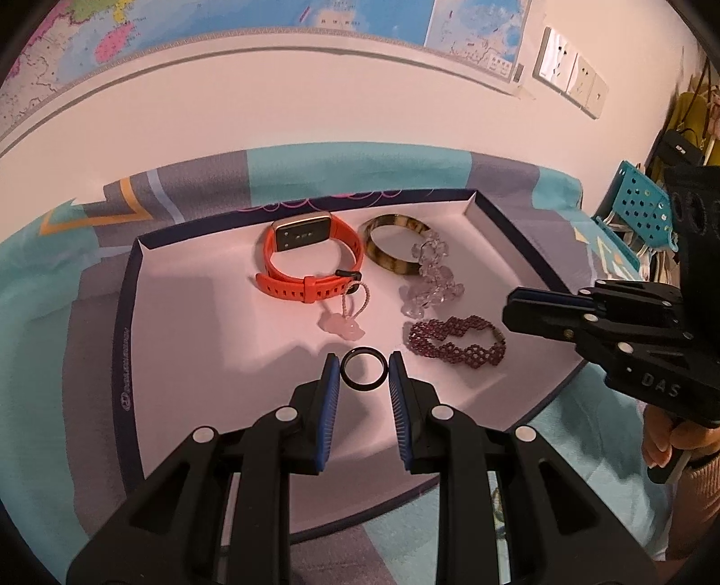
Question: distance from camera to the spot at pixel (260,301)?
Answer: approximately 16.1 centimetres

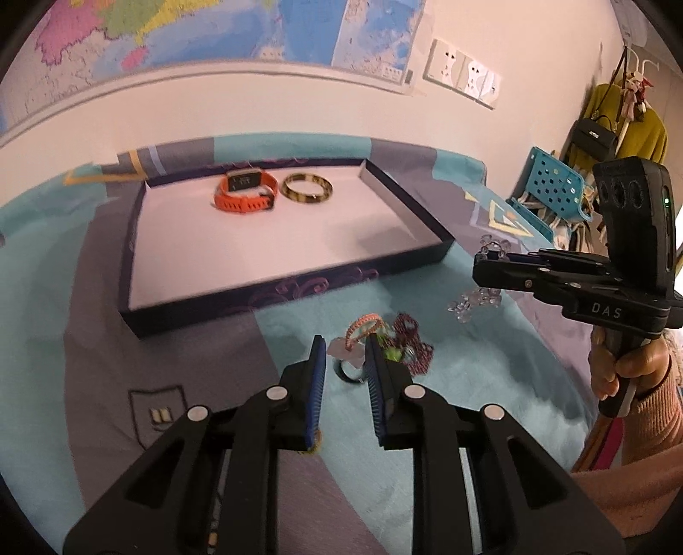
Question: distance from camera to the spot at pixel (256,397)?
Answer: approximately 7.5 centimetres

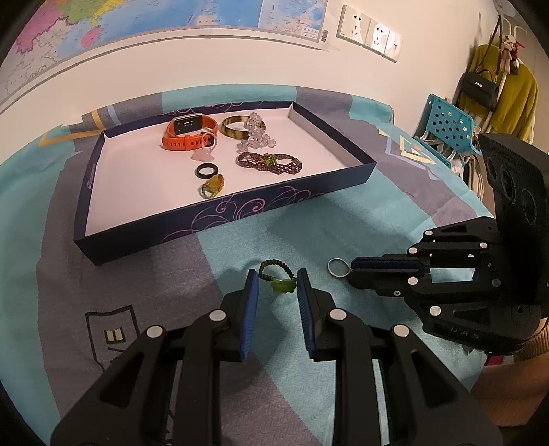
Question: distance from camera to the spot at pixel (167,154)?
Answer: approximately 21.1 centimetres

